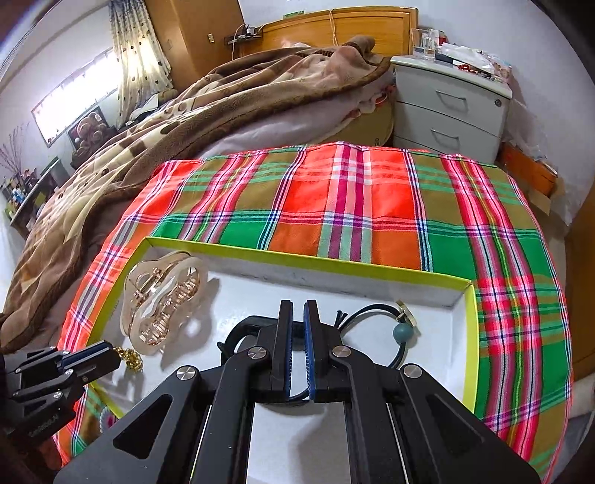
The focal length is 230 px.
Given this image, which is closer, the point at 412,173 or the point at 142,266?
the point at 142,266

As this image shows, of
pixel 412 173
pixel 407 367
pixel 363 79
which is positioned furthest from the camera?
pixel 363 79

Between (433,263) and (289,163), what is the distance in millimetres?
195

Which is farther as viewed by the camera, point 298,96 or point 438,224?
point 298,96

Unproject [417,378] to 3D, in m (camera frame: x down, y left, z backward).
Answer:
(0.043, -0.041, -0.060)

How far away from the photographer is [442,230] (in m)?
0.17

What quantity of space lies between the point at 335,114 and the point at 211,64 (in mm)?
1560

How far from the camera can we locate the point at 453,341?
117 millimetres

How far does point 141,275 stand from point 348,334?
0.512 ft

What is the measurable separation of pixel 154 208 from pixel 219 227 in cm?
13.6

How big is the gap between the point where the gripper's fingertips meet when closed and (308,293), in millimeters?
34

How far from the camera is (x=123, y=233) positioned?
261 millimetres

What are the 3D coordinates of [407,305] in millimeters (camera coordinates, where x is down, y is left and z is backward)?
(39, -77, -142)

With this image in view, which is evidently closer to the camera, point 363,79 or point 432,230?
point 432,230

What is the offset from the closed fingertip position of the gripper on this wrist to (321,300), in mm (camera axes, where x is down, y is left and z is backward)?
(-1, -16, -28)

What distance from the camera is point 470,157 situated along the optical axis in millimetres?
543

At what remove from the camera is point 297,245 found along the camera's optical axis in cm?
19.0

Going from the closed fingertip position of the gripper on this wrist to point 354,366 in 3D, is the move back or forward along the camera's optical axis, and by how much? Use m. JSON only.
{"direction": "back", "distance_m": 0.059}

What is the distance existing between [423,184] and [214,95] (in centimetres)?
93.7

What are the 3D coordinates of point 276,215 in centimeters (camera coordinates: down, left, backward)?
(-3.2, 1.8, -21.3)

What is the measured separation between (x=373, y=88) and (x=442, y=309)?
742mm

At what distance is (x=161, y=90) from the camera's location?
1643 millimetres

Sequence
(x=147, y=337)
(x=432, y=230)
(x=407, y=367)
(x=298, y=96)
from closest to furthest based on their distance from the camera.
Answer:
1. (x=407, y=367)
2. (x=147, y=337)
3. (x=432, y=230)
4. (x=298, y=96)

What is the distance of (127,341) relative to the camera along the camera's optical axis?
0.523ft

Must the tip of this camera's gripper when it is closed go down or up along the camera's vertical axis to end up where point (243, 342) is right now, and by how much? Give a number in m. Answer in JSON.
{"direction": "down", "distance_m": 0.026}

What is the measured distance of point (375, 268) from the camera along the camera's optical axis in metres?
0.13

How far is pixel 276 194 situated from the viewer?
22.6 centimetres
